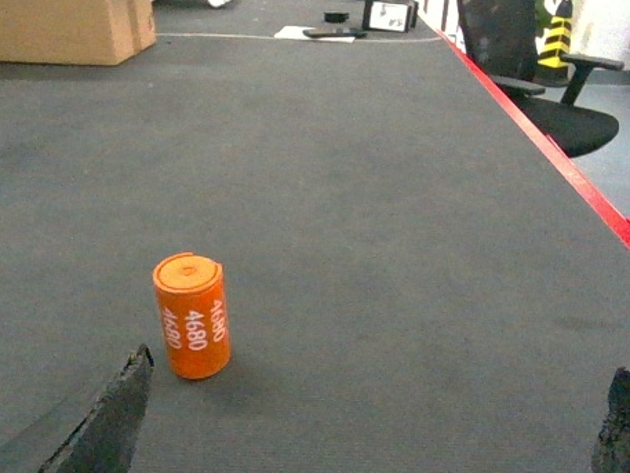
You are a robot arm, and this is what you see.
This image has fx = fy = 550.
Q1. Say which is more distant from the camera: the spot at (131, 62) or the spot at (203, 304).
A1. It's the spot at (131, 62).

Q2. Depth-wise, the spot at (15, 235) or the spot at (436, 321): which comes first?
A2. The spot at (436, 321) is nearer.

Q3. In this picture, how far from the camera is the spot at (392, 410)?
A3. Somewhere near 38.2 cm.

Q4. Please report the distance between the lens and the spot at (298, 366).
A4. It's 41.5 cm away.

